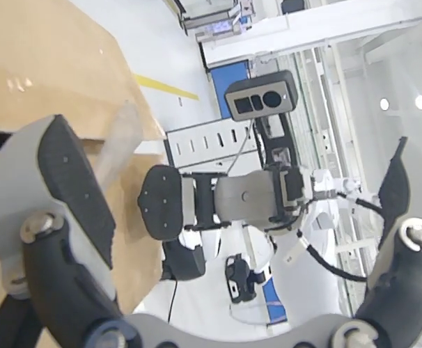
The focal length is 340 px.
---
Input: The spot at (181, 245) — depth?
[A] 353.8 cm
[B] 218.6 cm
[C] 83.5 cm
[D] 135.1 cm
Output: B
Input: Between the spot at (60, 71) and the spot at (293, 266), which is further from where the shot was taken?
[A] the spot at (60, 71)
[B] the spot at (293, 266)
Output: B
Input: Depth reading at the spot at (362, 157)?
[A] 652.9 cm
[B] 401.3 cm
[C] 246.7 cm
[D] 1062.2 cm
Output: A
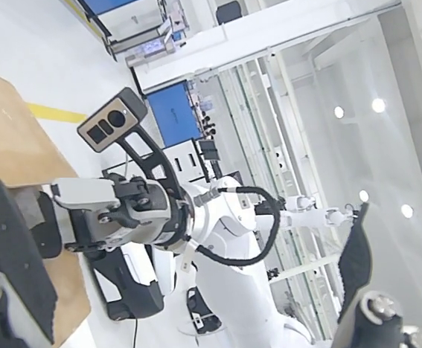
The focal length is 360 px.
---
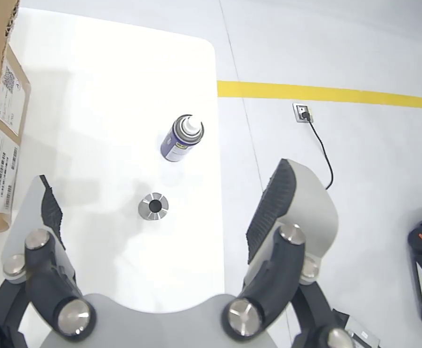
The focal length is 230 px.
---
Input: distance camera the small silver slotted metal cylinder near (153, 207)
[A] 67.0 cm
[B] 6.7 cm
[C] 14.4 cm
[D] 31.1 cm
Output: D
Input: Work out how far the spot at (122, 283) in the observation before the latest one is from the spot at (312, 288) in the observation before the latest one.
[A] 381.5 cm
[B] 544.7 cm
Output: B
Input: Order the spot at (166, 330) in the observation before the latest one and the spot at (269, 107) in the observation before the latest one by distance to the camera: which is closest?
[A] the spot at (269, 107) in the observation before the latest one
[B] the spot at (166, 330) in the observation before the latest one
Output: B
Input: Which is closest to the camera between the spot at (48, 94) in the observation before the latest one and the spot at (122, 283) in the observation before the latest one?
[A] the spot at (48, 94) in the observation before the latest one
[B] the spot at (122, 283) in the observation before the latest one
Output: B
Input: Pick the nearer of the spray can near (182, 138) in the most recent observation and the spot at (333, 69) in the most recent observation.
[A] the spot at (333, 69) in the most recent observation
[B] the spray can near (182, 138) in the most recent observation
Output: B
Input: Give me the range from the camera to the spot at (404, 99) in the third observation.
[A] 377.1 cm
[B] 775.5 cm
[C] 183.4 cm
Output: C
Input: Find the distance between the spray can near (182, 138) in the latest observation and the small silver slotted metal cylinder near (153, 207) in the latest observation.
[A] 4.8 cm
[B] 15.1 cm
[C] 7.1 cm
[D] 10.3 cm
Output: D
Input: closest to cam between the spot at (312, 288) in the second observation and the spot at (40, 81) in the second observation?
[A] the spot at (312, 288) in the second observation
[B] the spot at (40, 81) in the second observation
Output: B
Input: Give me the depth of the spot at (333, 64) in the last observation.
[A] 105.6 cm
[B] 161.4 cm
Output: B
